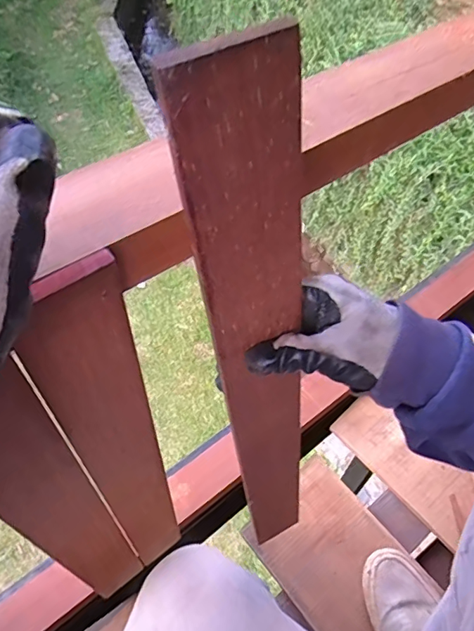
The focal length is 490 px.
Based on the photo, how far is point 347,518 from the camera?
2.593ft

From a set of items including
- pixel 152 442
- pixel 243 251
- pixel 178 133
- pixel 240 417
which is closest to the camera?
pixel 178 133

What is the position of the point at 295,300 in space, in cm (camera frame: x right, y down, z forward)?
(3.9, -1.0, 32.5)

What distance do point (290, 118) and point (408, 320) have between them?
171 mm

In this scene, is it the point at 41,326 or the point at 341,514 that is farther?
the point at 341,514

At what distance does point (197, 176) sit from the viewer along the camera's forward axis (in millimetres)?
223

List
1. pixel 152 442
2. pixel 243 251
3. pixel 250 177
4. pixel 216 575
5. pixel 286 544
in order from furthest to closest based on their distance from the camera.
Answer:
pixel 286 544, pixel 216 575, pixel 152 442, pixel 243 251, pixel 250 177

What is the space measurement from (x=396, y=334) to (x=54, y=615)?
734 mm

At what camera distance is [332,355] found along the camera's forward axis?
323 mm

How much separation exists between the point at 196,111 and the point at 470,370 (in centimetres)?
24.3

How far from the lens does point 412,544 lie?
815mm

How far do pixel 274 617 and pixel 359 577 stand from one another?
1.043ft

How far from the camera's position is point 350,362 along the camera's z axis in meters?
0.322

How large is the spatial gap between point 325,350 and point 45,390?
17.7 centimetres

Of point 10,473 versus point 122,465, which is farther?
point 122,465

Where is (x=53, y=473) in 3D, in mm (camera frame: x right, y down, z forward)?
(-136, 117, 361)

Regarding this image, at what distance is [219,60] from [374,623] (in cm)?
75.8

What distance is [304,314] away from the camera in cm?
34.2

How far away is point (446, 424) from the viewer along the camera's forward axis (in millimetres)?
338

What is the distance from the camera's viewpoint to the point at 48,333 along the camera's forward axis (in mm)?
261

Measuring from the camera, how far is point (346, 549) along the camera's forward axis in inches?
30.05

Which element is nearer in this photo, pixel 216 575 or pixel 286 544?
pixel 216 575

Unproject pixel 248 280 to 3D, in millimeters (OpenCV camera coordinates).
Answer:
(7, -21, 289)
